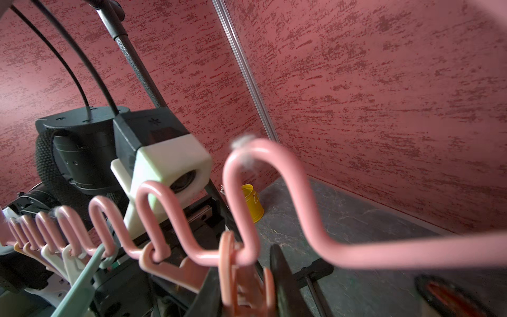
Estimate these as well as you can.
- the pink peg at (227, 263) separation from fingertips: 4.0 centimeters
